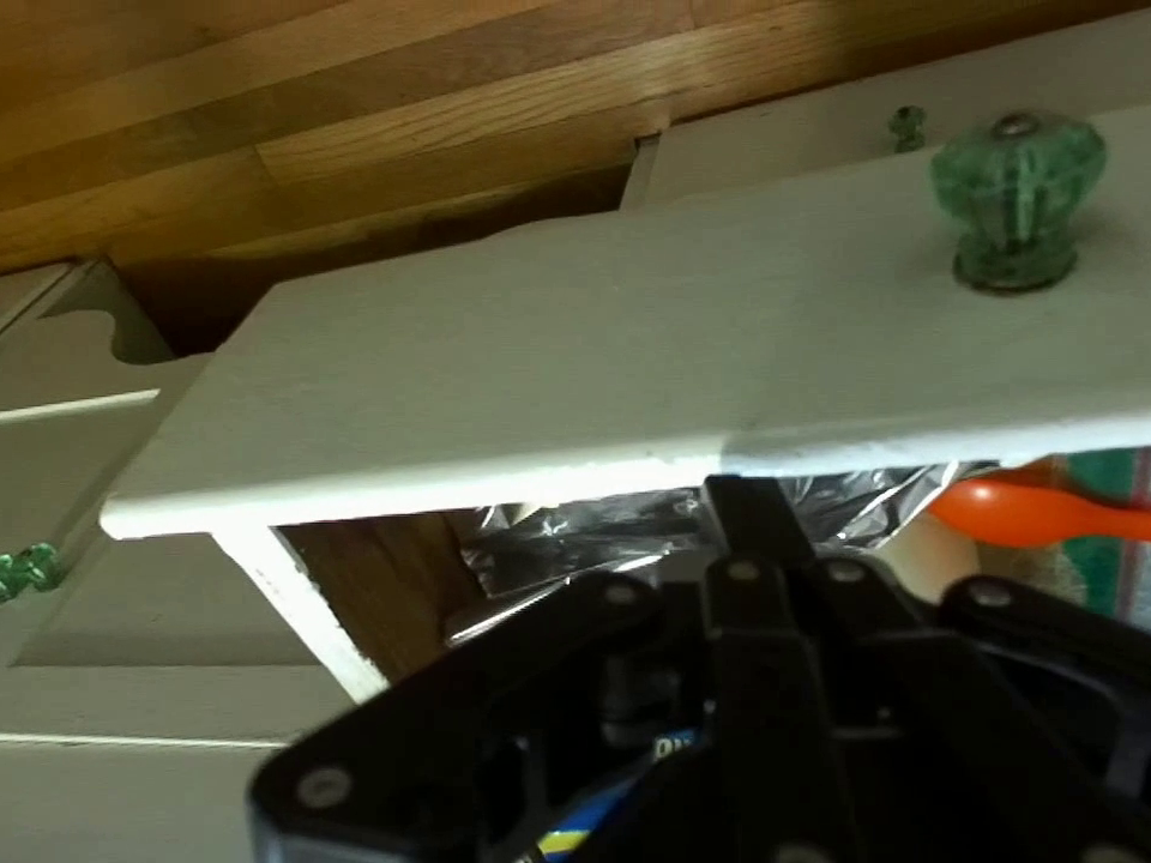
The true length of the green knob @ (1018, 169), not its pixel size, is 3.5 cm.
